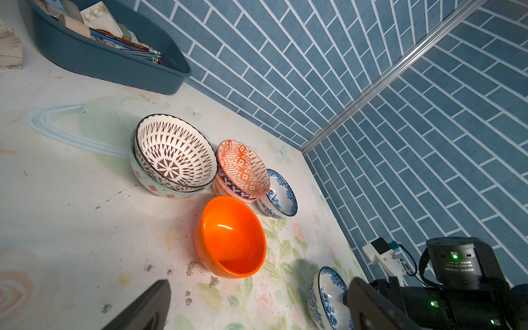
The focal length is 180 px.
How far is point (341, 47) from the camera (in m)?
0.606
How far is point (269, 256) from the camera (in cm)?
36.4
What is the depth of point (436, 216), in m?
0.578
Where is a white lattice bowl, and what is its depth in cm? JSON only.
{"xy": [173, 150], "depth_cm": 29.6}
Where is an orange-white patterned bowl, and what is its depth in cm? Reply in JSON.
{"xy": [242, 166], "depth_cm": 38.7}
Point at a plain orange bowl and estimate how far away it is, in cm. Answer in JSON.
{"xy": [230, 238], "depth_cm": 29.9}
